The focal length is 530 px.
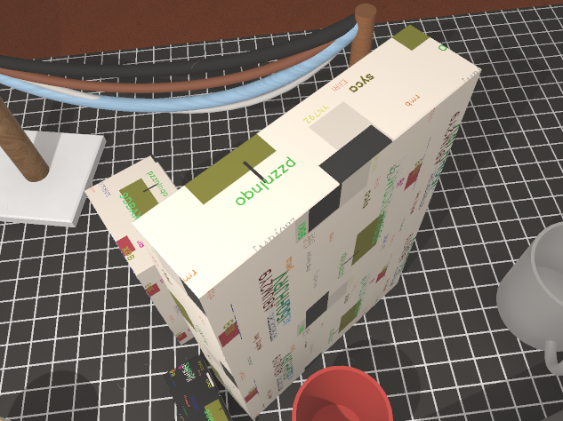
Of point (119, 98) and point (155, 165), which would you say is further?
point (119, 98)

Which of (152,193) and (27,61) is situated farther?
(27,61)

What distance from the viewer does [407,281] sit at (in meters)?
0.548

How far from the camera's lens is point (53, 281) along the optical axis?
561 mm

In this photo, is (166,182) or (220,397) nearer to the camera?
(166,182)

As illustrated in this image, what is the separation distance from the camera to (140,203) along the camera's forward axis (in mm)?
407

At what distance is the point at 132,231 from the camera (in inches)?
15.55

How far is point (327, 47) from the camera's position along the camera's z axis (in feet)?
1.330

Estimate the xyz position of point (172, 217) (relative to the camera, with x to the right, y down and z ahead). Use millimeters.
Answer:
(-51, 3, 248)

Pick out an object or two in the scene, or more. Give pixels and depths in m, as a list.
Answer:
- box [310,216]: 0.256 m

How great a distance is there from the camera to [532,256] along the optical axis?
45.6 cm

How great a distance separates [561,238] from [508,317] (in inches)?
3.55

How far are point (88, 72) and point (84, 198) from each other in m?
0.194

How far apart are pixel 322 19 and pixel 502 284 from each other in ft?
4.583

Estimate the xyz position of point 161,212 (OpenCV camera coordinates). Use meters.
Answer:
(-0.057, 0.001, 0.249)

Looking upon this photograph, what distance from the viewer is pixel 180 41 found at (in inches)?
66.97

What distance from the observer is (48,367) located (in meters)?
0.513

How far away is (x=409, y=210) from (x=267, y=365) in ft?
0.504
